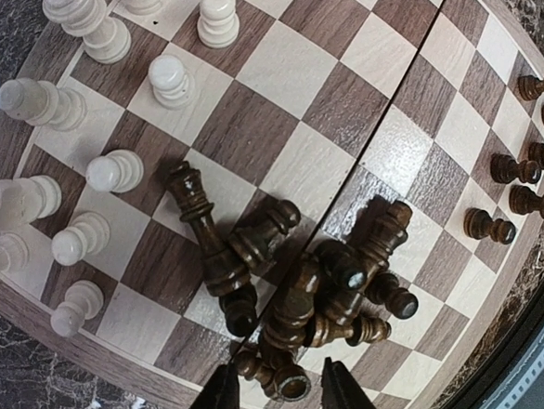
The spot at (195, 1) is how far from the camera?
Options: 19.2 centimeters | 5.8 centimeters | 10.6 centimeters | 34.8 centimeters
10.6 centimeters
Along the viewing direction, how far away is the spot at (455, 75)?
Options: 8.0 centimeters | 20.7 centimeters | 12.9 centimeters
12.9 centimeters
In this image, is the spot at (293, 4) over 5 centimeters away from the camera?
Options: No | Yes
Yes
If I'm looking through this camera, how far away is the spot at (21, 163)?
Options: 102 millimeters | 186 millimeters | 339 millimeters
102 millimeters
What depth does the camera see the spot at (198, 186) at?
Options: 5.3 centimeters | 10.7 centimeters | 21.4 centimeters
10.7 centimeters
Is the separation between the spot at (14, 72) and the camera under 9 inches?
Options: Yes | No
Yes
